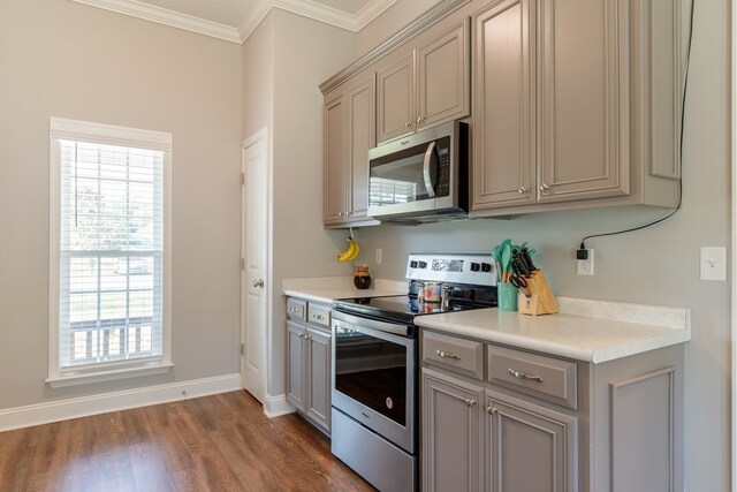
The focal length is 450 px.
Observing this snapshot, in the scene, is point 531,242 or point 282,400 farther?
point 282,400

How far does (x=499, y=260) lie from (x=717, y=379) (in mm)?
938

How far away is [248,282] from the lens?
377cm

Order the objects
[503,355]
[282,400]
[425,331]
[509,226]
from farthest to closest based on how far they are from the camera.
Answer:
[282,400]
[509,226]
[425,331]
[503,355]

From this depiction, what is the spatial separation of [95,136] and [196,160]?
71cm

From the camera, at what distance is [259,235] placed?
353 cm

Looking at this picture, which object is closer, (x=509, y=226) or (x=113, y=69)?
(x=509, y=226)

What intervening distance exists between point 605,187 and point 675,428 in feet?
3.02

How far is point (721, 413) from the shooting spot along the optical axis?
1608 mm

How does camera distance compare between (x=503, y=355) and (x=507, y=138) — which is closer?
(x=503, y=355)

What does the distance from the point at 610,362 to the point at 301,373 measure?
2091 millimetres

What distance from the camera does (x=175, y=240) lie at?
358cm

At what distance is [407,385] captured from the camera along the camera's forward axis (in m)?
2.03

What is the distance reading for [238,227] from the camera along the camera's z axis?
3.86 m

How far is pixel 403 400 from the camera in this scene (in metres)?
2.06

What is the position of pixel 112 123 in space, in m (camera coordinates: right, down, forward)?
(-1.89, -0.90, 3.36)

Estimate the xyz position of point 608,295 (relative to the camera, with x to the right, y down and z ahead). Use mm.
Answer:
(1012, 209, 1916)

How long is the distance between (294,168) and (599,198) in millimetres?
2247

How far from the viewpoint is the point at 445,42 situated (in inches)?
91.0

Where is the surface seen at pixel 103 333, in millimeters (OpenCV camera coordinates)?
(-1943, 641, 3328)

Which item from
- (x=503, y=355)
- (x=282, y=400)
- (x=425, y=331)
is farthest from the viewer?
(x=282, y=400)

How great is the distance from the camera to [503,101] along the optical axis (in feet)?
6.54

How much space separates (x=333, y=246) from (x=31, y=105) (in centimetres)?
227
